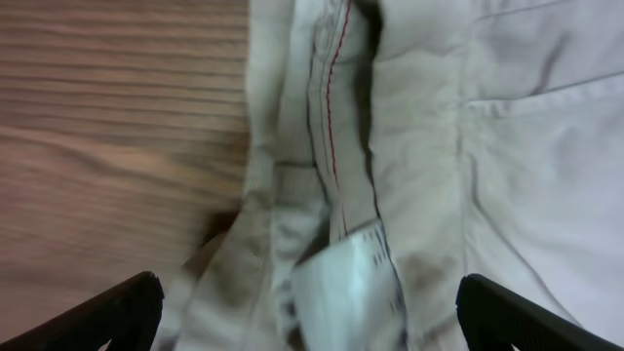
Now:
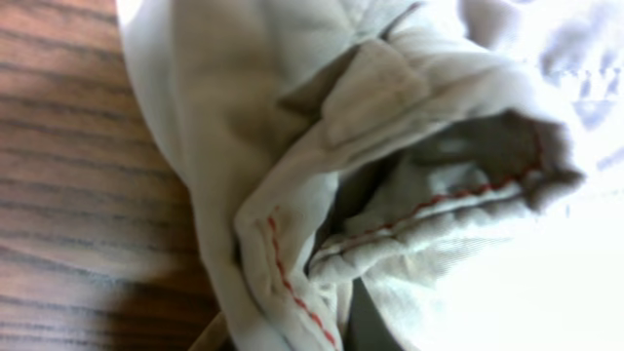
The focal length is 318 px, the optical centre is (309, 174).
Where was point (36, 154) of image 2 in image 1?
[222, 118]
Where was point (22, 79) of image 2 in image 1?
[216, 81]
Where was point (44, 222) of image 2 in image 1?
[227, 154]
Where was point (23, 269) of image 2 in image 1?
[219, 179]
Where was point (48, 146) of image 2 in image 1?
[227, 114]
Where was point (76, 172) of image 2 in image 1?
[240, 126]
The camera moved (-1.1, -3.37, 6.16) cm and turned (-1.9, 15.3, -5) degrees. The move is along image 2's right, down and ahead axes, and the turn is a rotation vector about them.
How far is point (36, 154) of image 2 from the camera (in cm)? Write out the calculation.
In image 1: (222, 118)
Lens distortion: small
Without the rotation = (222, 118) rotated by (1.9, -15.3, 5) degrees = (127, 87)
Disparity in x = 127 − 36 = 91 px
Pixels from centre = 127 − 309 = -182 px
Depth = (focal length × move right − pixels from centre × move ahead) / disparity = (318 × (-1.1) − (-182) × 6.16) / 91 = (-349.8 − (-1121.12)) / 91 = 771.32 / 91 = 8.5 cm
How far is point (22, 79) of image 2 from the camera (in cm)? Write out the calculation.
In image 1: (216, 81)
Lens distortion: small
Without the rotation = (216, 81) rotated by (1.9, -15.3, 5) degrees = (122, 44)
Disparity in x = 122 − 22 = 100 px
Pixels from centre = 122 − 309 = -187 px
Depth = (focal length × move right − pixels from centre × move ahead) / disparity = (318 × (-1.1) − (-187) × 6.16) / 100 = (-349.8 − (-1151.92)) / 100 = 802.12 / 100 = 8.0 cm
